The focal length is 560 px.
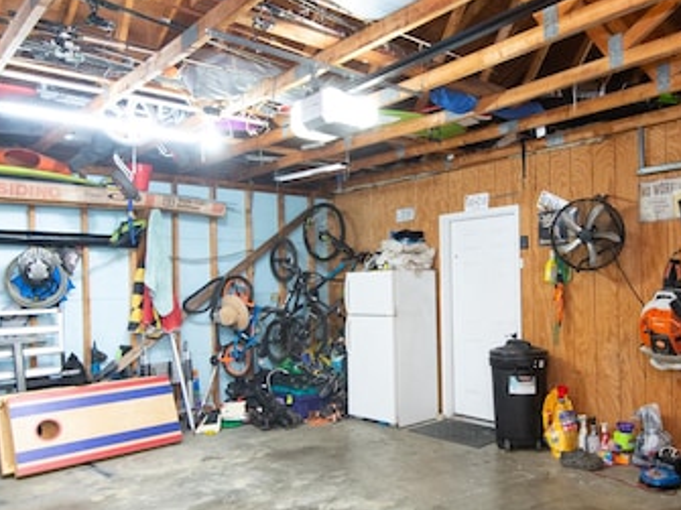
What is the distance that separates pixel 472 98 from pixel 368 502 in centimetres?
297

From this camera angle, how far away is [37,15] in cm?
305

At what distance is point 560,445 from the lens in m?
4.35

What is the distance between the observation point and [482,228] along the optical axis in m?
5.63

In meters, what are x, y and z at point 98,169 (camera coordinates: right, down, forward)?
(-2.46, -0.88, 6.45)

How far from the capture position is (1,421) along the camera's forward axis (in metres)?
5.07

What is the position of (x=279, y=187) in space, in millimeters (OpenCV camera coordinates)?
(-721, -854, 7549)

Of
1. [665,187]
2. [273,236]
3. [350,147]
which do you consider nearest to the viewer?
[665,187]

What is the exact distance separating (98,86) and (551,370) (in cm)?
430

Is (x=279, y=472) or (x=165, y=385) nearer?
(x=279, y=472)

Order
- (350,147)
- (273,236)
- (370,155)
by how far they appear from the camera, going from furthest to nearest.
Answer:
(273,236) → (370,155) → (350,147)

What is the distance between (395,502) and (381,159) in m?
3.56

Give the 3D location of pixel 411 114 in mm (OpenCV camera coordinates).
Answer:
(605, -1127, 4547)

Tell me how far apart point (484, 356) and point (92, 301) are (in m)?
4.08

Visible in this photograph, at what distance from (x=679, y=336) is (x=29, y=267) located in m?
5.59

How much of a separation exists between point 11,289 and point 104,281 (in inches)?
32.9

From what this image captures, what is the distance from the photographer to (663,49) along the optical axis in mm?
2791

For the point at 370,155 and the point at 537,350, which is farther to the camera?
the point at 370,155

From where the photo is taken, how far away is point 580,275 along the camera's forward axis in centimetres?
468

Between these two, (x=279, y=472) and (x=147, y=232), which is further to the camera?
(x=147, y=232)

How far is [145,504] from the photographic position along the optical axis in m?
4.00

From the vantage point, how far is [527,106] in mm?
4262

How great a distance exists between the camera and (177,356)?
6.33 meters
